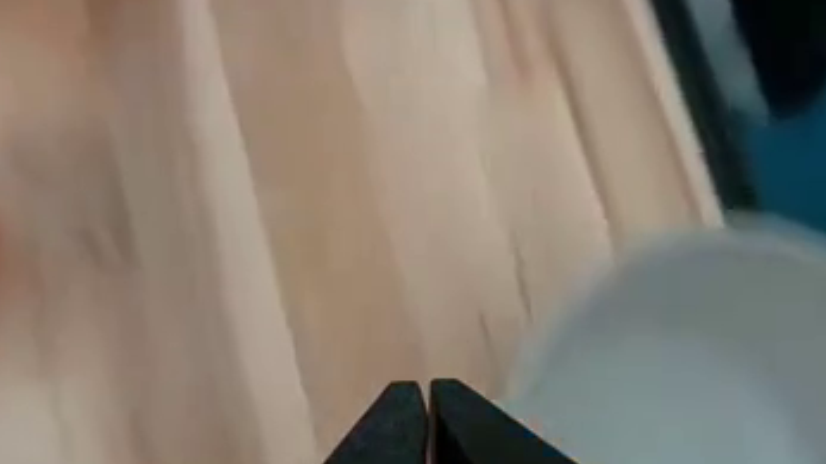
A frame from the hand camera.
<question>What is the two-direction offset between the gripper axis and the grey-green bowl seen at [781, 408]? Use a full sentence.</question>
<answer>The in-plane displacement from the gripper axis to the grey-green bowl seen at [781, 408] amounts to 0.154 metres right and 0.091 metres down.</answer>
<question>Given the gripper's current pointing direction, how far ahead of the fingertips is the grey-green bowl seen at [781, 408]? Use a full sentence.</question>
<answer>The along-axis distance from the fingertips to the grey-green bowl seen at [781, 408] works out to 0.168 metres.</answer>
